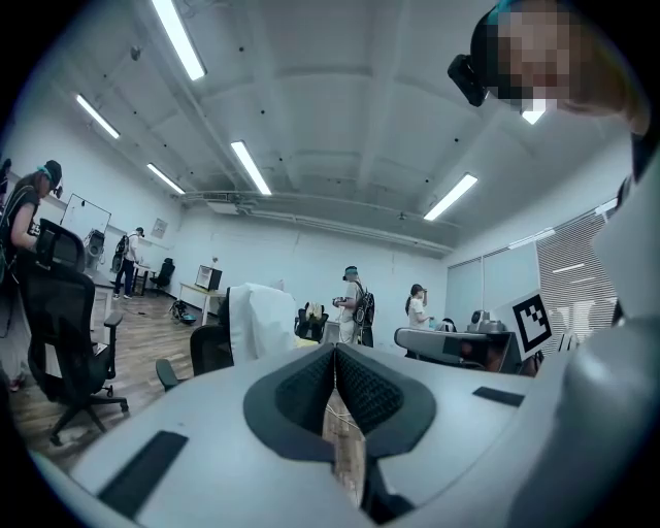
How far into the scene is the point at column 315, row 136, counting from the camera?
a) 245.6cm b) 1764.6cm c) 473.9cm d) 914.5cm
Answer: a)
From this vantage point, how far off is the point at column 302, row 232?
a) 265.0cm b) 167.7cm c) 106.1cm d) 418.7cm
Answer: d)
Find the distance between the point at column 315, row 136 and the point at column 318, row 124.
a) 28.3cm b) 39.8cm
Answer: a)
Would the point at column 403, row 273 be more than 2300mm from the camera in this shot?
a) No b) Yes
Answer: b)
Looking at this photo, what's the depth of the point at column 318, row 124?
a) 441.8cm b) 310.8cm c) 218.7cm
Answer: c)
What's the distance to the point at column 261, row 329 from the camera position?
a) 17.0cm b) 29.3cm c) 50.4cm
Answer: c)
